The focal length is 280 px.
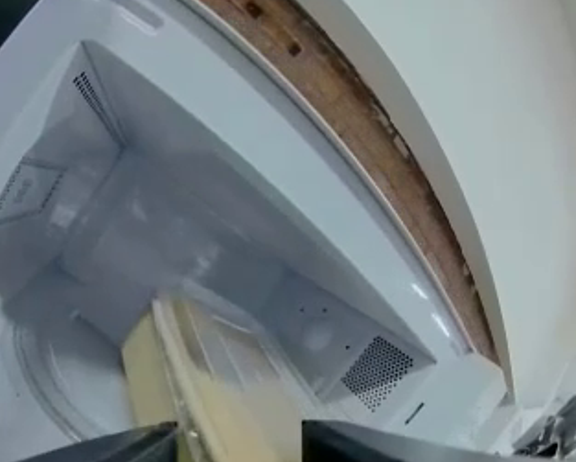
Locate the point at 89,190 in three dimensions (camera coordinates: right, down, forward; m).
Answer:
(-0.222, -0.055, 0.270)

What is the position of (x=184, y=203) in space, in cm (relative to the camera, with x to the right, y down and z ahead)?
(-12.9, -3.8, 34.1)

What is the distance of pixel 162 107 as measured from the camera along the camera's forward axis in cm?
9.4

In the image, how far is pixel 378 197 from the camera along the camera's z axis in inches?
5.10

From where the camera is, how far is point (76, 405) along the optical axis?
0.116 meters

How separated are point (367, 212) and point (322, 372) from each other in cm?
20.0

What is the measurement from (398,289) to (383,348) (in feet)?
0.378

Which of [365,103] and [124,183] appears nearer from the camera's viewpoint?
[124,183]

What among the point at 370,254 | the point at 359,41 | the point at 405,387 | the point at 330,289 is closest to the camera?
the point at 370,254

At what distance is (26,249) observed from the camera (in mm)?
194

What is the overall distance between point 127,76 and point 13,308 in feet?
0.672

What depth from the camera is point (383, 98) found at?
0.644 meters

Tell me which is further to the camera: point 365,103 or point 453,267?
point 453,267

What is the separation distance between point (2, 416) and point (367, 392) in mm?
268

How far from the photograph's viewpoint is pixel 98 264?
0.292 m

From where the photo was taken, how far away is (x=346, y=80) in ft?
2.163

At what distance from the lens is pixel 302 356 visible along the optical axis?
0.958 ft
